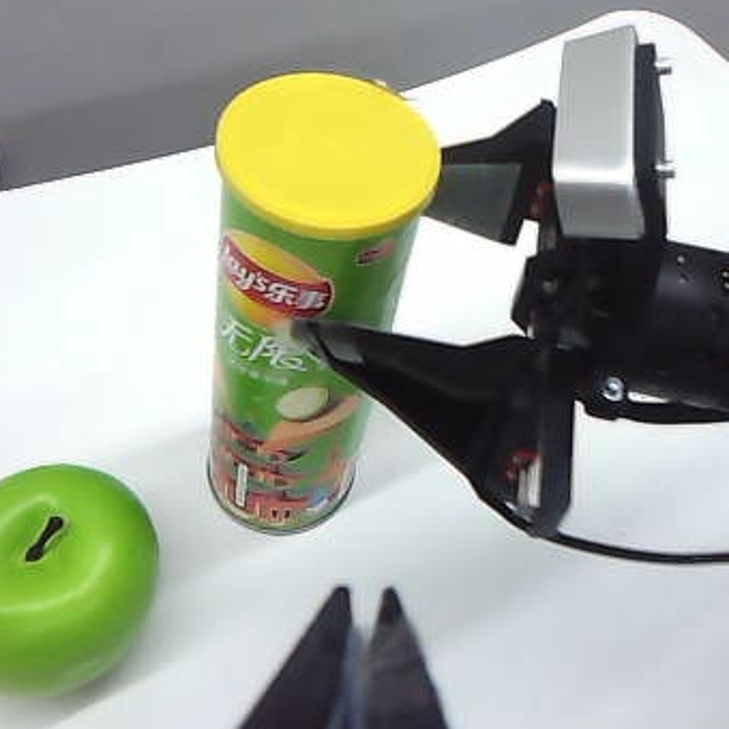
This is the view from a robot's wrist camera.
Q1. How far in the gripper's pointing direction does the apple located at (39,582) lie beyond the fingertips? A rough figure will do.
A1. 17 cm.

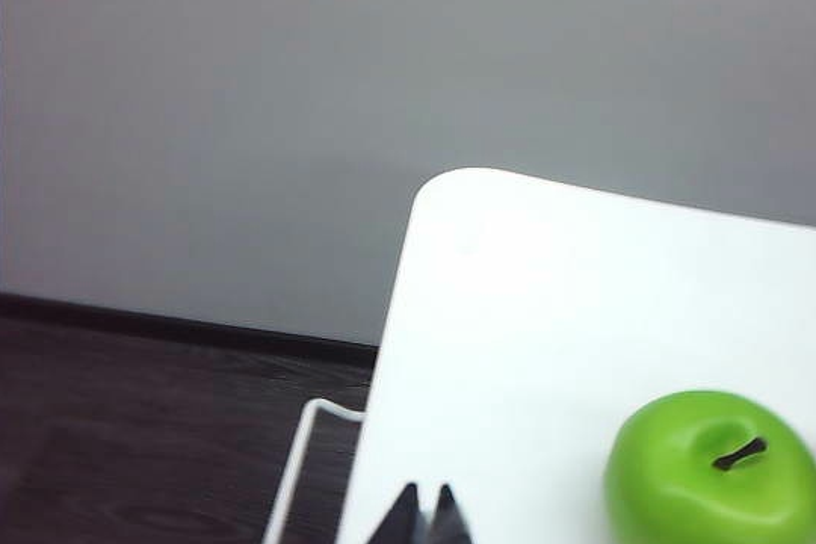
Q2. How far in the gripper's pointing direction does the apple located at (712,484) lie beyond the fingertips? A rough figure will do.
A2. 10 cm.

